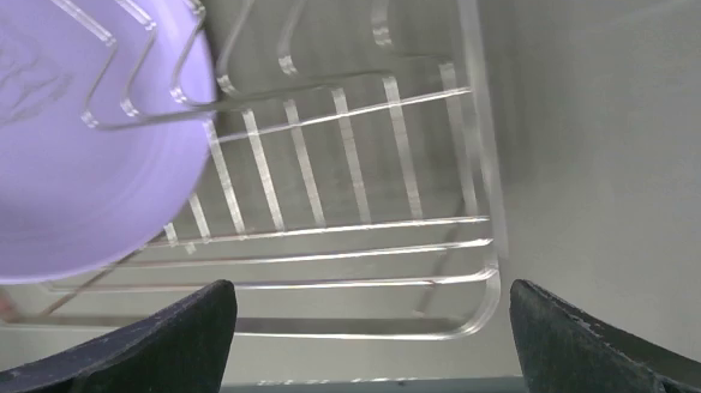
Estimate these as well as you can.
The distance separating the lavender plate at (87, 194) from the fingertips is 20 centimeters.
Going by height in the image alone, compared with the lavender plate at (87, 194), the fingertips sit lower.
